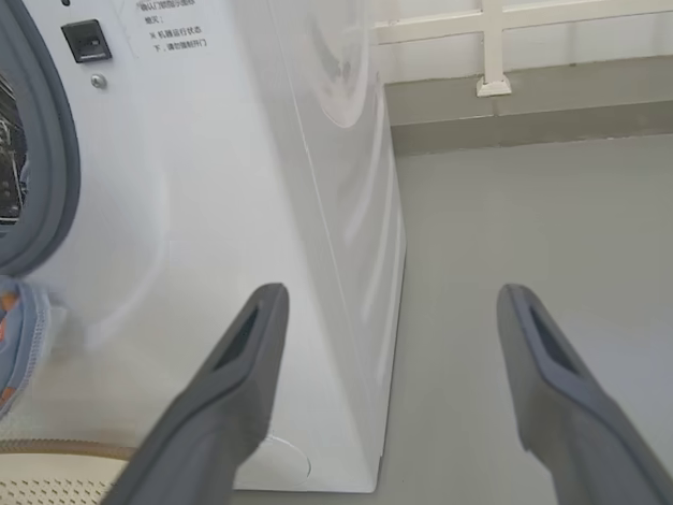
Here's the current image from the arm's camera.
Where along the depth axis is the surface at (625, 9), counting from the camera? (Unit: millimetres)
931 mm.
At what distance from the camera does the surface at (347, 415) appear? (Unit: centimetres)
45.2 cm.
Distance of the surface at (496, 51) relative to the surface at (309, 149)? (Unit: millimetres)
818 mm.
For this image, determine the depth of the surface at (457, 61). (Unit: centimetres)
111.9 cm.
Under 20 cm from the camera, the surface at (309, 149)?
No.
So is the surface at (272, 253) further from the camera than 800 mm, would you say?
No.
